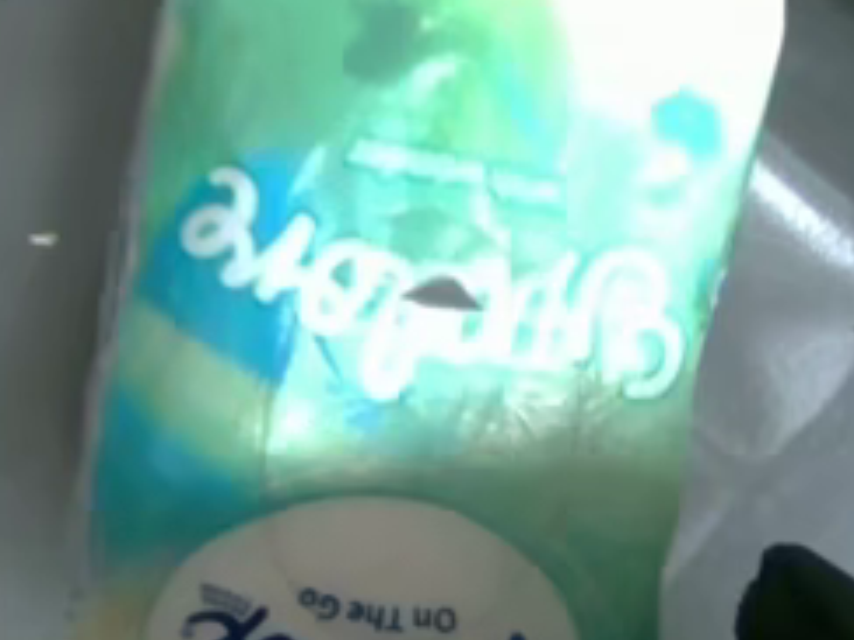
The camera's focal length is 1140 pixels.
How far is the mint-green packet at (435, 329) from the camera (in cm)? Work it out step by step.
Physical size ≈ 4.9 cm
Edges: (118, 272), (689, 376)
Apparent size = √((689 − 118)² + (376 − 272)²) = 580 px
Depth = focal length × physical size / apparent size = 1140 × 4.9 / 580 = 9.6 cm
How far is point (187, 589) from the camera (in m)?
0.097
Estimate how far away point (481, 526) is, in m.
0.096
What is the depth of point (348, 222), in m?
0.094
